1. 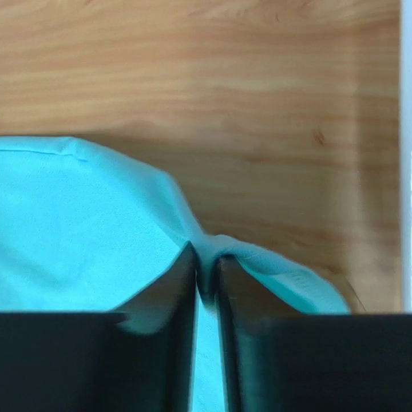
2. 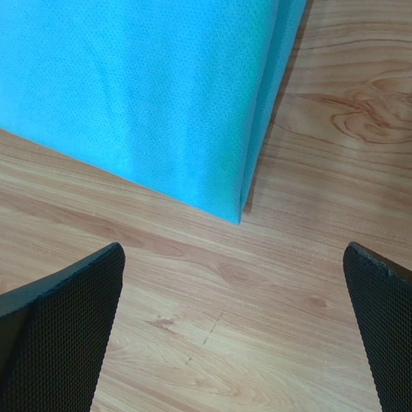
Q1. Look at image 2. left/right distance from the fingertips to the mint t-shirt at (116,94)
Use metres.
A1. 0.059 m left

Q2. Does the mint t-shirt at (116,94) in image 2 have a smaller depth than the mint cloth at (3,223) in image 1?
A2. yes

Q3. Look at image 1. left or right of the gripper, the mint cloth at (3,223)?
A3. left

